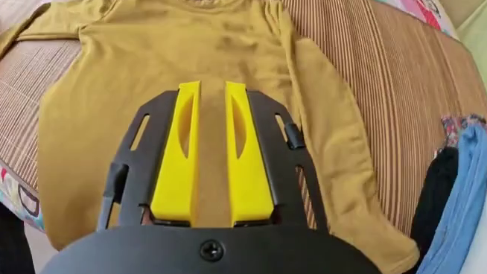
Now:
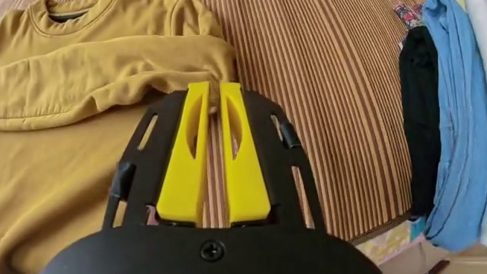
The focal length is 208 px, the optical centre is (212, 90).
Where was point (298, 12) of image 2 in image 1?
[368, 99]
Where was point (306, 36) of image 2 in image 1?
[368, 127]
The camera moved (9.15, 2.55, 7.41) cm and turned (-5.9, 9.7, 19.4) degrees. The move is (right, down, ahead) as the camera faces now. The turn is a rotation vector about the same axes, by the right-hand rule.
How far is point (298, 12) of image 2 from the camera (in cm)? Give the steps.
Same point in image 1: (368, 99)
Lens distortion: too large to triangulate
Estimated depth ≈ 32.5 cm
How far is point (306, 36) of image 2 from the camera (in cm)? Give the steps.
Same point in image 1: (368, 127)
Lens distortion: too large to triangulate
Estimated depth ≈ 30.4 cm
